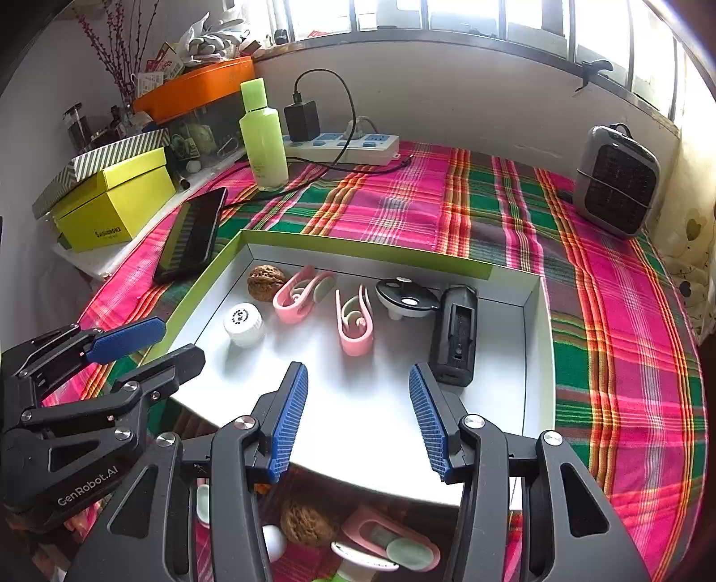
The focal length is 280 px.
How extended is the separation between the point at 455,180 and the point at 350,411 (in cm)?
30.6

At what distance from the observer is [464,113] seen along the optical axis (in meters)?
0.397

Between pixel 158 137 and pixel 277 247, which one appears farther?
pixel 158 137

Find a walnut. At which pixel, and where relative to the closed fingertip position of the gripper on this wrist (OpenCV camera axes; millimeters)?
(265,282), offset (-67, -50, 65)

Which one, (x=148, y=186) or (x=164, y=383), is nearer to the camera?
(x=164, y=383)

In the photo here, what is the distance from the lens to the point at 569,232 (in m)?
0.242

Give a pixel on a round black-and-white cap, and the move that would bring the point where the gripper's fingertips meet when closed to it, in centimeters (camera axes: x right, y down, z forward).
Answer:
(405, 299), offset (3.0, -3.7, 4.0)

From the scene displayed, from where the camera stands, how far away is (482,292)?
18.4 centimetres

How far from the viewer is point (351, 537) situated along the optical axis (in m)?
0.093

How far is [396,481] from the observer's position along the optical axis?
0.405ft

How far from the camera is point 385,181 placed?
31.7 cm

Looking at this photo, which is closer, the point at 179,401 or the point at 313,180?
the point at 179,401

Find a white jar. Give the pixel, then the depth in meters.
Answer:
(244, 325), 0.174 meters

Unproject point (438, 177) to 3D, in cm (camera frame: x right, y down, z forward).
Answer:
(10.8, -16.0, 32.4)

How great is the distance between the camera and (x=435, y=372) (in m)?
0.148

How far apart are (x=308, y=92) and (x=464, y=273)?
0.537 m

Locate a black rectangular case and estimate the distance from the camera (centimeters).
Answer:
(454, 336), 15.3 centimeters

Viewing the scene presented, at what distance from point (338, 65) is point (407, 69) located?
0.457 feet

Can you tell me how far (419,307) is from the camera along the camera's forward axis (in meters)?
0.163

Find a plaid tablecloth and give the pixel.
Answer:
(604, 314)

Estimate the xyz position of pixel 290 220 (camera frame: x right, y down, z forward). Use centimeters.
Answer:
(-6.9, -8.6, 28.0)

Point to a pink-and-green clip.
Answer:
(394, 544)

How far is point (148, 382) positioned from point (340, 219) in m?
0.227
